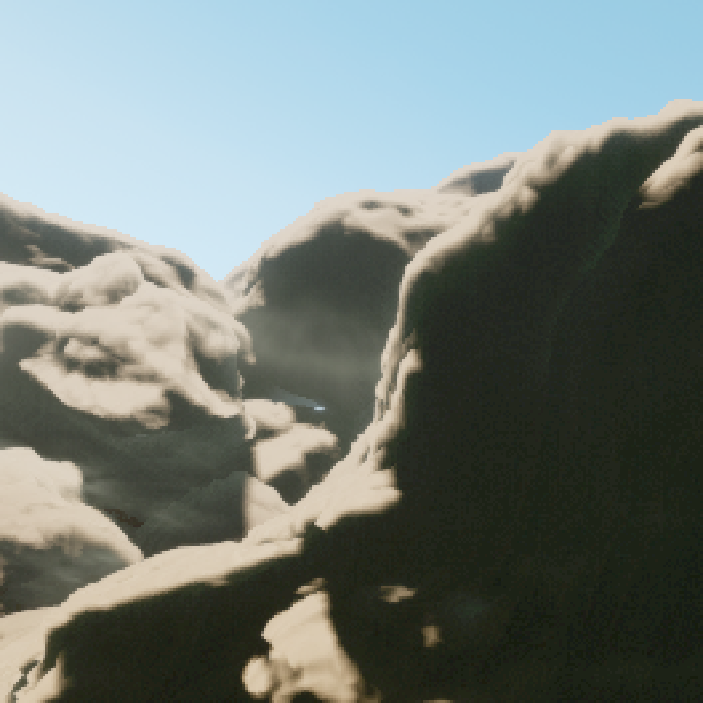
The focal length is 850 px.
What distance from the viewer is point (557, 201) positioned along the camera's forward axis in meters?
33.9

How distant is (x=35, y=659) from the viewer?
4030cm

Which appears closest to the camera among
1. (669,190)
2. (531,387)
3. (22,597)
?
(669,190)

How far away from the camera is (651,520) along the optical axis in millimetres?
34293

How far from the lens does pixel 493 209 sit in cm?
3594

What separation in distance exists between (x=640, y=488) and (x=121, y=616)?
20870 mm

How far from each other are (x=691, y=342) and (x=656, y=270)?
3.14 m

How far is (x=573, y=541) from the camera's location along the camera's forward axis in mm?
34692

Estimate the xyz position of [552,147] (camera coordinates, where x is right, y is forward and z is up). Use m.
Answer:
(8.40, 34.51, 8.19)

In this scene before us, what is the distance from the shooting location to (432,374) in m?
35.1

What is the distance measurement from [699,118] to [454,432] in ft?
51.7

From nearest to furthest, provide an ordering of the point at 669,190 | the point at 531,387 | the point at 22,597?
the point at 669,190
the point at 531,387
the point at 22,597

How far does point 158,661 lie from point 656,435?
69.0 ft

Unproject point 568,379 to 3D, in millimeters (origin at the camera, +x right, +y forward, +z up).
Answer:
(8803, 32967, -1160)

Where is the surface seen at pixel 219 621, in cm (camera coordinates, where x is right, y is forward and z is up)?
(-482, 3308, -1049)

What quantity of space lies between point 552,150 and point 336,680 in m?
22.1

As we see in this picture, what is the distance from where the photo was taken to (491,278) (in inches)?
1377

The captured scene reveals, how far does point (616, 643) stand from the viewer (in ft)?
101

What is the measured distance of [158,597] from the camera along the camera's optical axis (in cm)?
3318

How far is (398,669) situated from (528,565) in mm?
6697

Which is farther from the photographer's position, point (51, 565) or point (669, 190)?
point (51, 565)

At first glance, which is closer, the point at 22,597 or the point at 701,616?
the point at 701,616

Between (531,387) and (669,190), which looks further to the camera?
(531,387)
